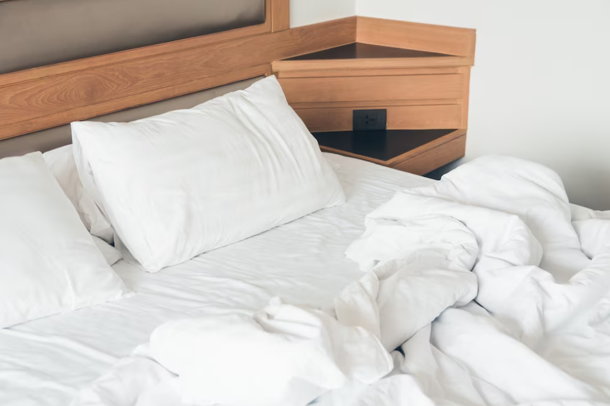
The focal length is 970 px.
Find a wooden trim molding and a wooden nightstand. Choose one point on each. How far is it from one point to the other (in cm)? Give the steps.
Wooden trim molding: pixel (416, 36), depth ≈ 298.3 cm
Wooden nightstand: pixel (391, 90), depth ≈ 292.9 cm
Difference in the image plane ≈ 19.2 cm
Depth difference = 298.3 - 292.9 = 5.4 cm
Total distance = √(difference in the image plane² + depth difference²) = √(19.2² + 5.4²) = 19.9 cm
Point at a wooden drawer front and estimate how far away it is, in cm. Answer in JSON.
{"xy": [373, 87], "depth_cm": 292.2}
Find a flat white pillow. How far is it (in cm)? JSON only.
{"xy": [204, 174], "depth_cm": 221.6}
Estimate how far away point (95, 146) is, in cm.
215.9
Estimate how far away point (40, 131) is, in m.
2.29
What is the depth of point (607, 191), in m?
2.73
